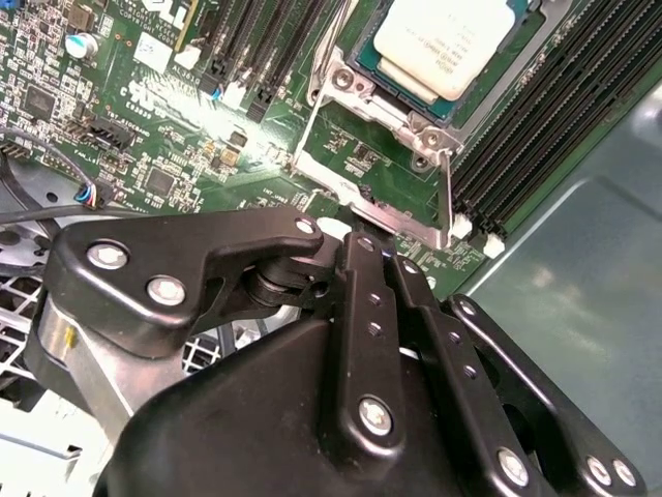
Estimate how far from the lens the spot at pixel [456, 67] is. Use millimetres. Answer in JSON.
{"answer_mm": 161}

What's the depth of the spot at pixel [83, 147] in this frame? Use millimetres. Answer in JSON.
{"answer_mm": 188}

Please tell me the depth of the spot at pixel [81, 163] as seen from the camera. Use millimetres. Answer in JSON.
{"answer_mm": 192}

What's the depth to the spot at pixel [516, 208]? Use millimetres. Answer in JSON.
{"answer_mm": 195}

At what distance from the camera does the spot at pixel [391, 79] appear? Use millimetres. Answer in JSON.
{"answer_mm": 166}

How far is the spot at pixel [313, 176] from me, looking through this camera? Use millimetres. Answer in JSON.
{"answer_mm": 186}

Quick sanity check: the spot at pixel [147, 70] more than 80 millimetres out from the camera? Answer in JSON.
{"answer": true}

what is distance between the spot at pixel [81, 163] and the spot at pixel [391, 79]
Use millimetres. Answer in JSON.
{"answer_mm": 147}

